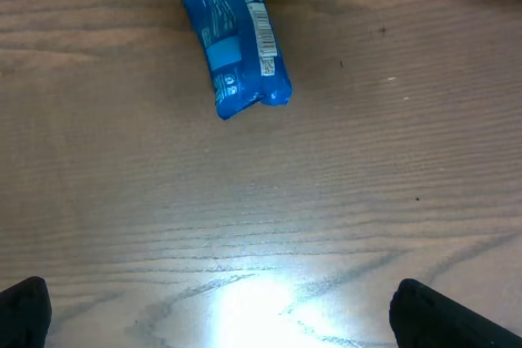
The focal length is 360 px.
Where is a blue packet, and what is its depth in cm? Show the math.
Position in the image: (226, 7)
Edges: (203, 47), (270, 25)
Size in the image = √((270 - 203)² + (47 - 25)²) = 71 px
Real size ≈ 4.6 cm
Depth = focal length · real size / size in the image = 360 · 4.6 / 71 = 23.3 cm
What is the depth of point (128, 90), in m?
0.27
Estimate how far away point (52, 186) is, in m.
0.28
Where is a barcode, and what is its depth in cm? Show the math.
Position in the image: (257, 11)
Edges: (256, 3), (269, 55)
Size in the image = √((269 - 256)² + (55 - 3)²) = 54 px
Real size ≈ 3.5 cm
Depth = focal length · real size / size in the image = 360 · 3.5 / 54 = 23.3 cm
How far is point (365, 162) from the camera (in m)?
0.27
